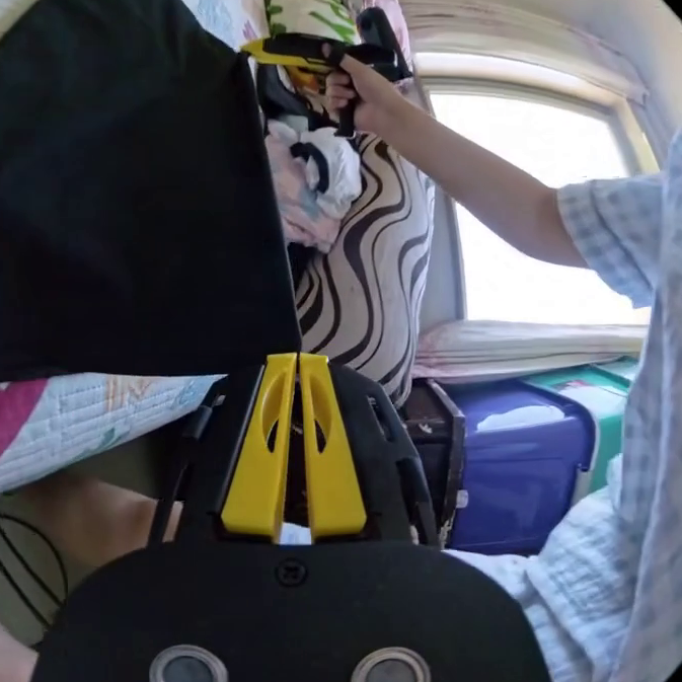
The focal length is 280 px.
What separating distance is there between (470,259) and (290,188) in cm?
115.1

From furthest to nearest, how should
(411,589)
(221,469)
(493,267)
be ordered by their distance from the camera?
(493,267) > (221,469) > (411,589)

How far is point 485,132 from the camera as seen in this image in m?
1.39

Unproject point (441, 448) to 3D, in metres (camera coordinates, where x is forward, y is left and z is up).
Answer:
(0.581, -0.225, -0.230)

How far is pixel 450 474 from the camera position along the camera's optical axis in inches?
22.63

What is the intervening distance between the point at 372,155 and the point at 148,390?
0.80m

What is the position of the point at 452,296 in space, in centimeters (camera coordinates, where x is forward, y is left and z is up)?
(125.5, -51.3, 20.4)

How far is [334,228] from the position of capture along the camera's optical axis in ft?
2.02

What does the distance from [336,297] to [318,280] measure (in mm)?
66

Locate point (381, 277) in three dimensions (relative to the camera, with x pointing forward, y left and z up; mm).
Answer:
(610, -90, 138)

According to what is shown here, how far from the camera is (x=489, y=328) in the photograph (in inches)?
43.95

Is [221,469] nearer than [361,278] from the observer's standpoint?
Yes

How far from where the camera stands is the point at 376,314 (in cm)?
59.1

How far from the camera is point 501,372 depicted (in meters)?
0.96

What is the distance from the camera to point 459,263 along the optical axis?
4.135ft

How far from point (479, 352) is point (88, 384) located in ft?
3.75

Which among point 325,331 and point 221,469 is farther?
point 325,331

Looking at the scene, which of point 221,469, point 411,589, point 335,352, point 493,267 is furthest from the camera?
point 493,267

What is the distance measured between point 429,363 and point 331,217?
24.82 inches

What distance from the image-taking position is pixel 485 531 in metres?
0.58

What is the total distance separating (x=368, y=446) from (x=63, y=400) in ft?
0.72

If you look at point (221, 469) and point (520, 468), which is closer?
point (221, 469)

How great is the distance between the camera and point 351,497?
0.07 meters
